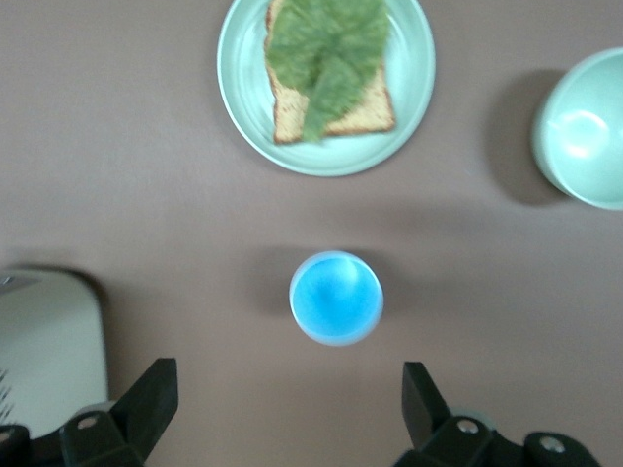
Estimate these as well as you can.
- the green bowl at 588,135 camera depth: 0.37 meters
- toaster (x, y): 45,342
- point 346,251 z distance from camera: 0.40 meters
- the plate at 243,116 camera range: 0.36 meters
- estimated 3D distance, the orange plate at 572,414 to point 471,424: No orange plate visible
